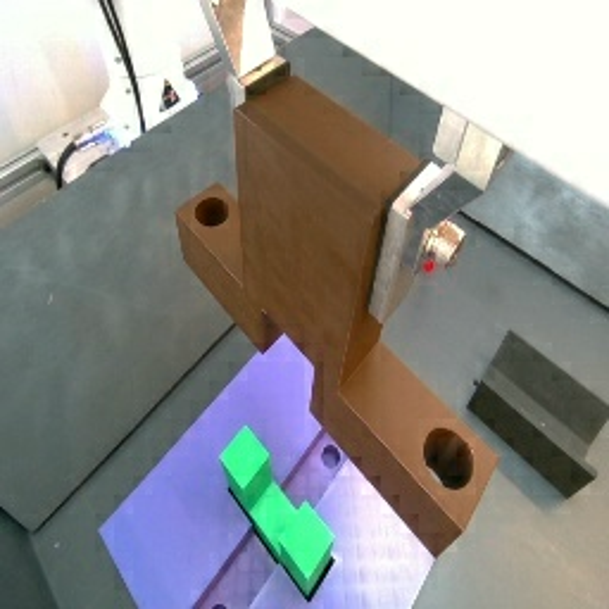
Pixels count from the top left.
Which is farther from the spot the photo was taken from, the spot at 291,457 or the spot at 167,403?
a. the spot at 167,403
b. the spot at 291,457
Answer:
a. the spot at 167,403
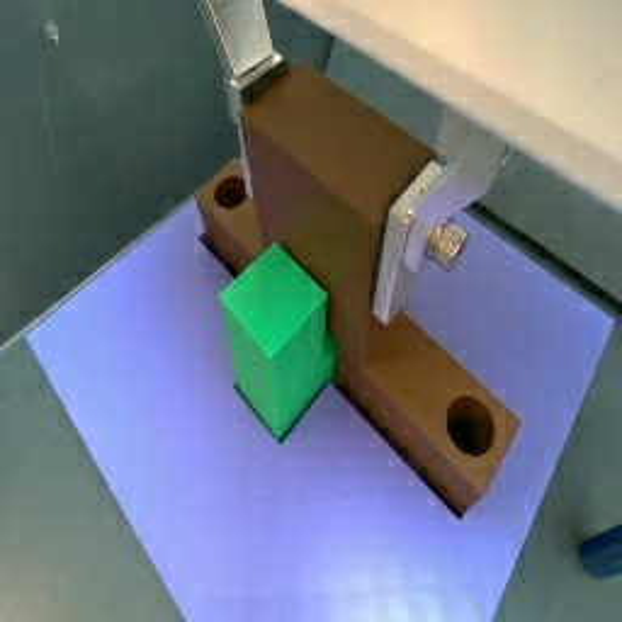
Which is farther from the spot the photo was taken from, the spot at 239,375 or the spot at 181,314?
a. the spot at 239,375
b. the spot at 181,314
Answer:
b. the spot at 181,314
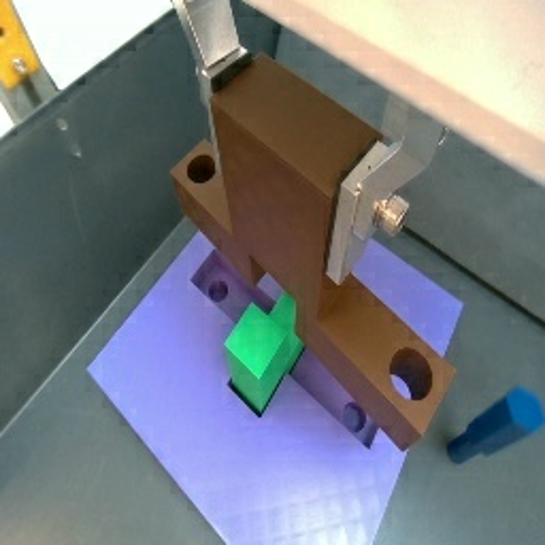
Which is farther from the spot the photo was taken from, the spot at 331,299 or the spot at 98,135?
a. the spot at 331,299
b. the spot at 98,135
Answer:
b. the spot at 98,135
